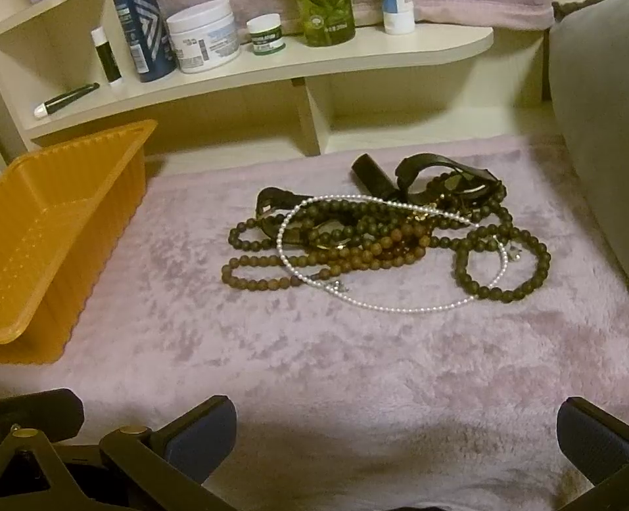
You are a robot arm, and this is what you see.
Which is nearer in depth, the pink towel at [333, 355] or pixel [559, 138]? the pink towel at [333, 355]
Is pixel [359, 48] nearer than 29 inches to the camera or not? yep
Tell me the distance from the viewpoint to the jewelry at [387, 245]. 31.7 centimeters
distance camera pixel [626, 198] 26.1 centimeters
